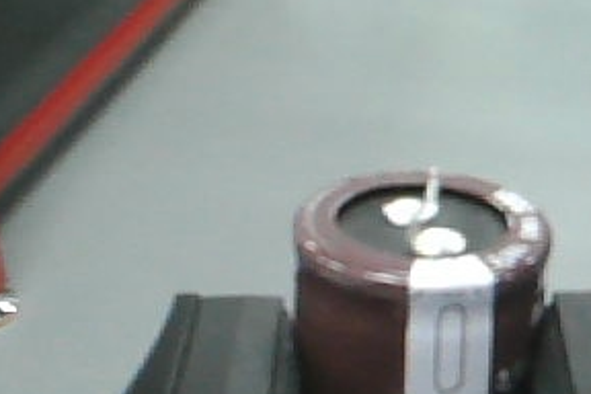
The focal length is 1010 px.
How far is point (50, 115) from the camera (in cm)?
180.4
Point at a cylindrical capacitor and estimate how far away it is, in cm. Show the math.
Pixel: (419, 308)
Endpoints: (302, 384), (528, 384)
Span in the image = 528 − 302 = 226 px
Actual span ≈ 2.5 cm
Depth = focal length × actual span ÷ span in the image = 1010 × 2.5 ÷ 226 = 11.2 cm
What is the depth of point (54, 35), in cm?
228.6
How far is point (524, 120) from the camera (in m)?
2.08
